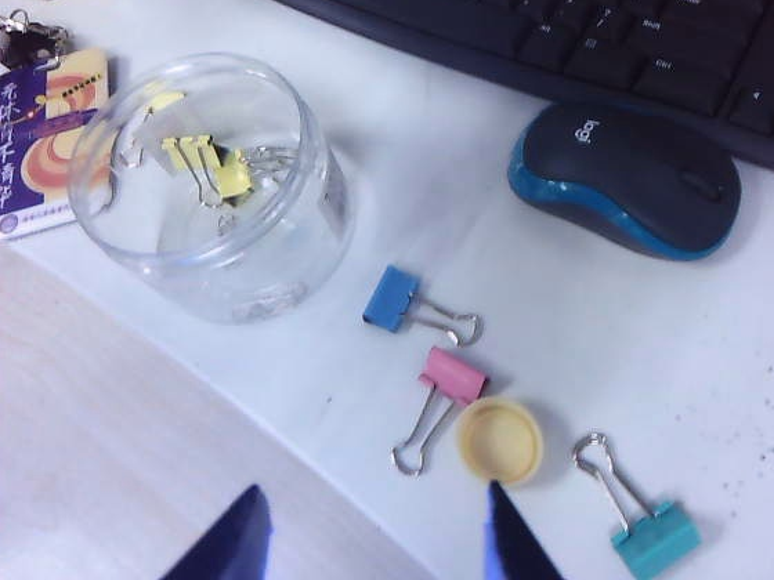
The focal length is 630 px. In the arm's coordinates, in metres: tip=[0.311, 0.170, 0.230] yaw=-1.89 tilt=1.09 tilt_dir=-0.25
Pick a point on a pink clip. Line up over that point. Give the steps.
Pink clip: pixel (455, 374)
Where the gripper would land: (470, 569)
Offset right in the image ≈ -0.005 m
Offset up in the image ≈ 0.068 m
Image right, in the arm's axes = (cos(yaw), sin(yaw)) = (cos(-1.89), sin(-1.89)) = (-0.314, -0.949)
Image up, in the arm's axes = (-sin(yaw), cos(yaw)) = (0.949, -0.314)
Move = offset right × image right + offset up × image up = -0.005 × (-0.314, -0.949) + 0.068 × (0.949, -0.314) = (0.066, -0.017) m
New position = tip + move = (0.311, 0.170) + (0.066, -0.017) = (0.377, 0.153) m
Length of the move = √(0.066² + (-0.017)²) = 0.068 m
Lined up before the move (within 0.02 m)? 0.068 ≥ 0.02, so no
